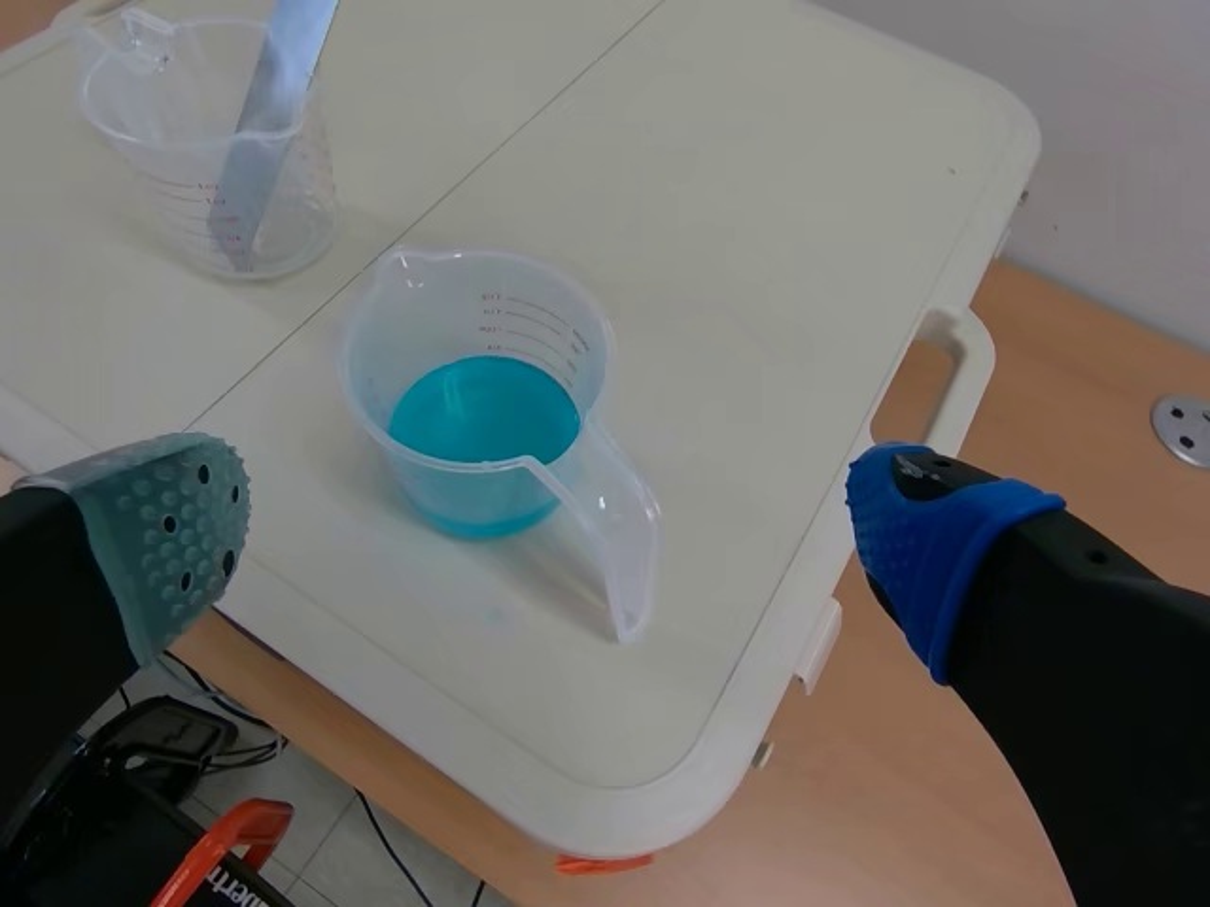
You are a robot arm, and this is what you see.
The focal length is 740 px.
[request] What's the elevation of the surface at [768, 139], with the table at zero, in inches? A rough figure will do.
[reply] 0 inches
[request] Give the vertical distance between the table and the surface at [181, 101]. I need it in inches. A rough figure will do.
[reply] 2 inches
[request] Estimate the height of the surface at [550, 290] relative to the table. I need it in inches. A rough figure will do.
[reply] 3 inches
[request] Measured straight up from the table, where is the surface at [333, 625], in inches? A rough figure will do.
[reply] 0 inches
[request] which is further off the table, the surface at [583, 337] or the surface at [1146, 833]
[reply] The surface at [1146, 833]
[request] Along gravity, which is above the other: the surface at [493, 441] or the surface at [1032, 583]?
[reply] The surface at [1032, 583]
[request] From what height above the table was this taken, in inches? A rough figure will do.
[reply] 12 inches
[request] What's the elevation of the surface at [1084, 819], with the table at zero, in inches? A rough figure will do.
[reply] 9 inches
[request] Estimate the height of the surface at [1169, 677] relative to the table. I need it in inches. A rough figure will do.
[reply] 10 inches
